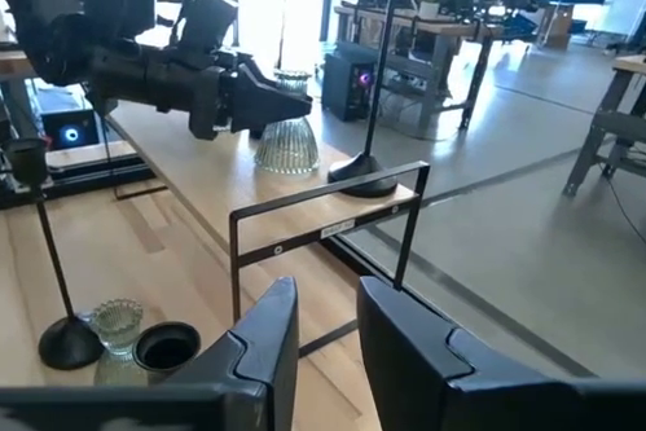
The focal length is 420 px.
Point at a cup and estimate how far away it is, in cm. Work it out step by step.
Pixel: (166, 347)
Edge pixels: (138, 364), (196, 330)
Apparent size = sqrt((196 - 138)^2 + (364 - 330)^2) = 67 px
Physical size: about 3.1 cm
Distance = focal length * physical size / apparent size = 420 * 3.1 / 67 = 19.4 cm
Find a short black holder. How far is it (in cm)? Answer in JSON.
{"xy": [71, 348], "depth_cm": 39.0}
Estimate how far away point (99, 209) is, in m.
0.621
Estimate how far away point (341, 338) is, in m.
0.439
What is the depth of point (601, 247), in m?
2.207
